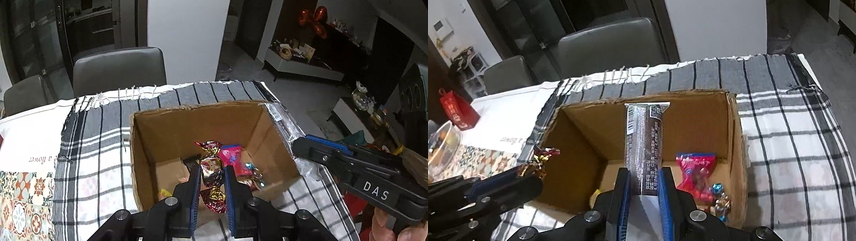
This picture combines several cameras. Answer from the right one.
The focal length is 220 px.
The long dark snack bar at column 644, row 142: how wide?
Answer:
22 millimetres
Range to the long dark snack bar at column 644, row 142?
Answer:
131 millimetres
